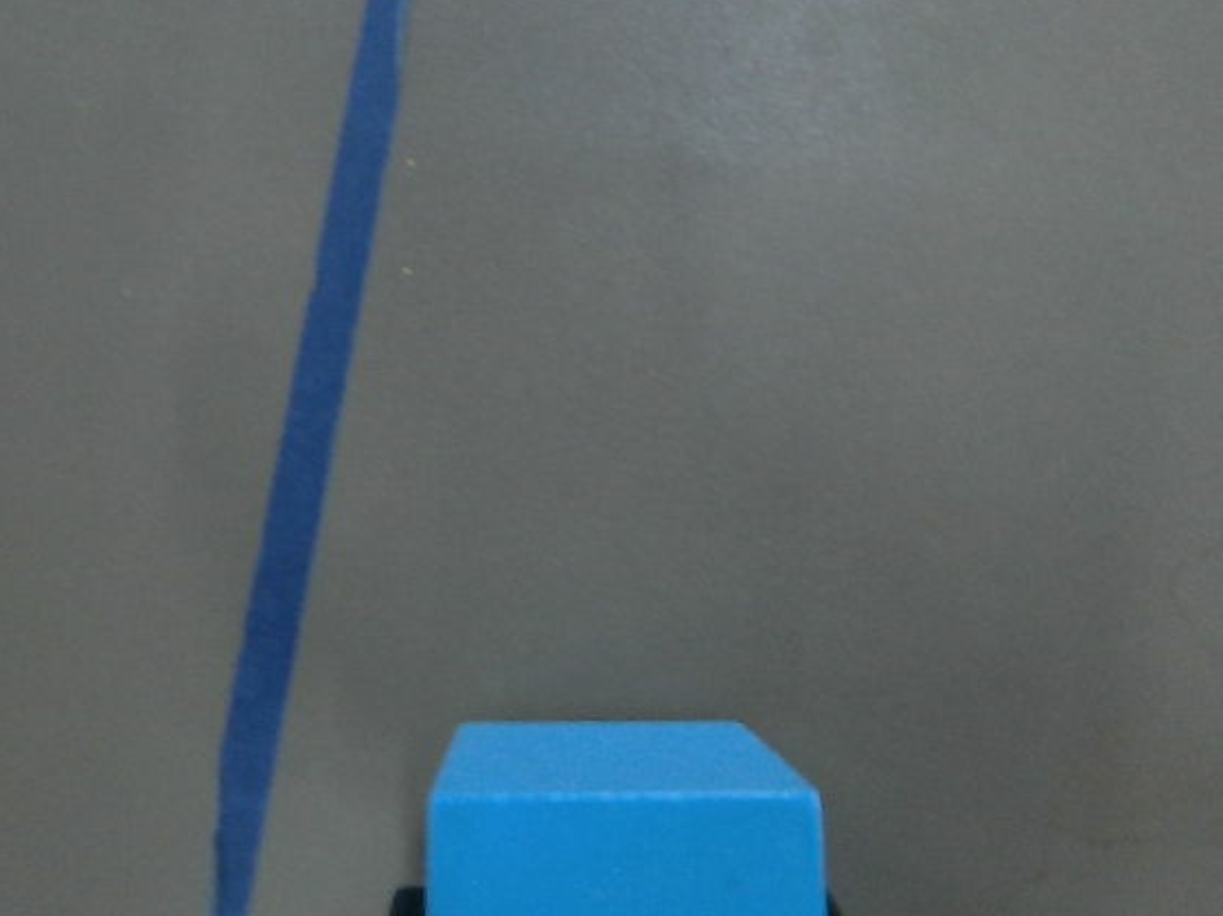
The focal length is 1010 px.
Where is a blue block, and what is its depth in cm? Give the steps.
Position in the image: (557, 818)
Edges: (430, 819), (820, 819)
Apparent size = 820 - 430 = 390 px
True size ~ 4.9 cm
Depth = focal length * true size / apparent size = 1010 * 4.9 / 390 = 12.7 cm
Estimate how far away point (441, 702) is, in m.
0.180
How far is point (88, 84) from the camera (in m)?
0.199
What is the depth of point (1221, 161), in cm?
19.0
